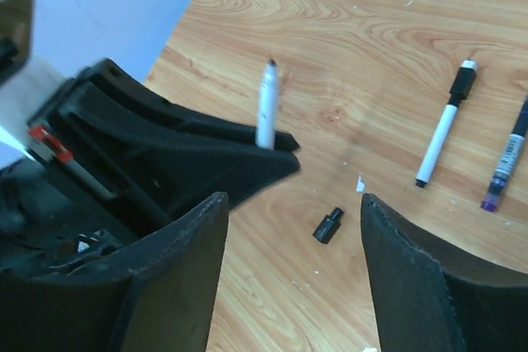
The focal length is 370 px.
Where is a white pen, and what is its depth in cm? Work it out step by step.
Pixel: (466, 73)
Endpoints: (416, 185), (472, 61)
Span in the image = sqrt((472 - 416)**2 + (185 - 61)**2) = 136 px
Real span ~ 11.1 cm
Distance from the camera = focal length * real span / span in the image = 370 * 11.1 / 136 = 30.2 cm
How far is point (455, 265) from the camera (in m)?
0.08
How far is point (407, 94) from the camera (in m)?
0.33
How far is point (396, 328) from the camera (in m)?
0.10
